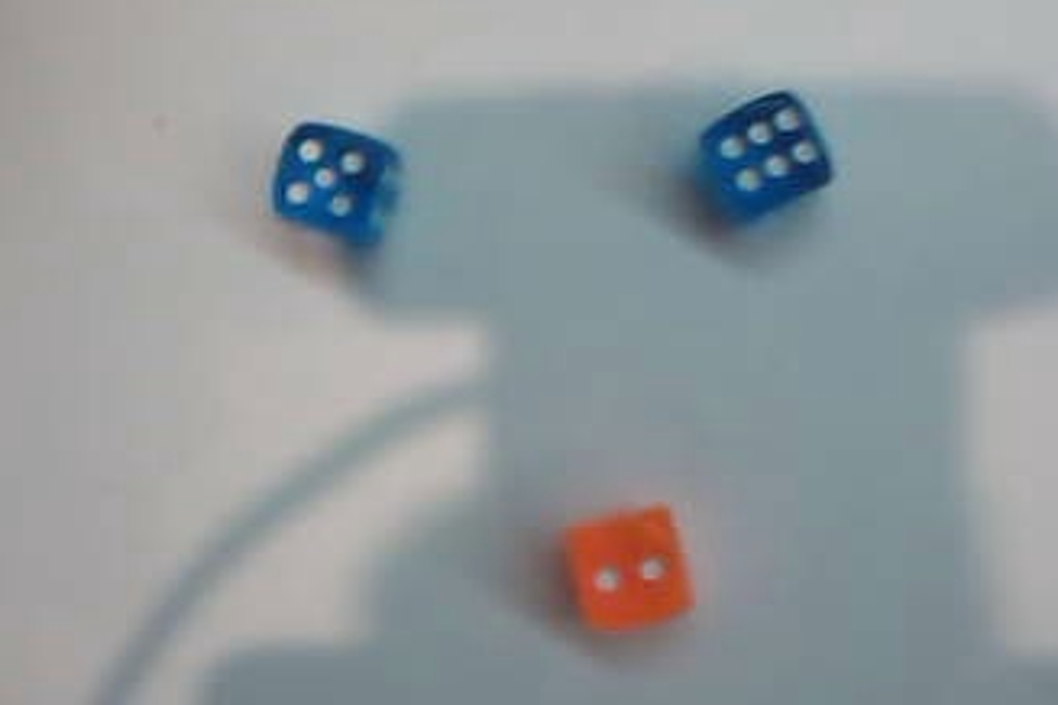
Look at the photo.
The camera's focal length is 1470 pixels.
- grip width for the orange die: 1.3 cm
